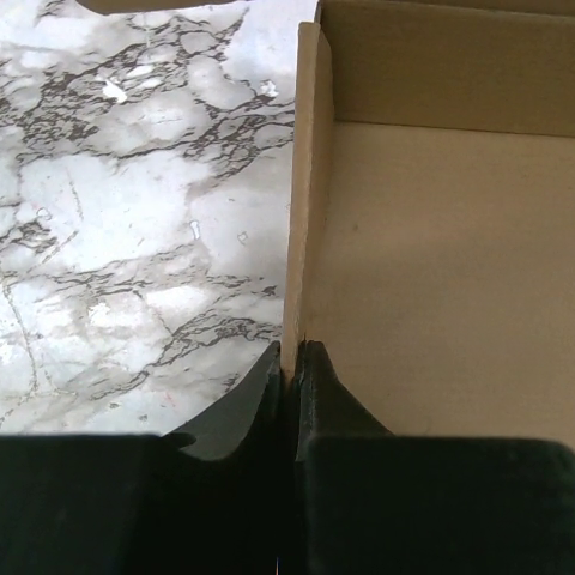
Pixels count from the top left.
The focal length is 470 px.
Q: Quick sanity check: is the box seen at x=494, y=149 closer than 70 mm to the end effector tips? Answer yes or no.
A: no
